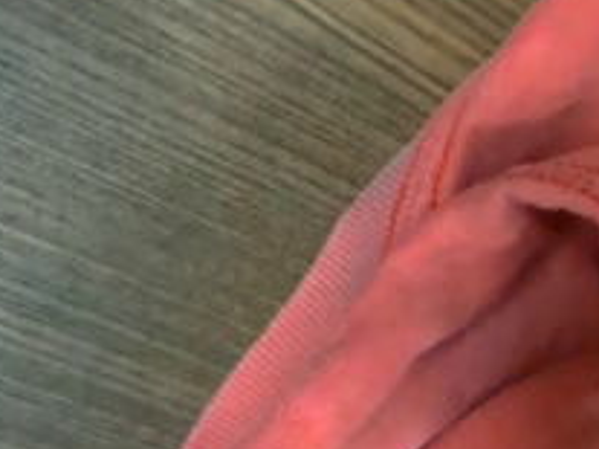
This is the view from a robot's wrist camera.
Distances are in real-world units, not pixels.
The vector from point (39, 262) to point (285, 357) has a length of 4.4 cm.
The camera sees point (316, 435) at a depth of 16.4 cm.
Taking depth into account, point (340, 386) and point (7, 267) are 5.9 cm apart.
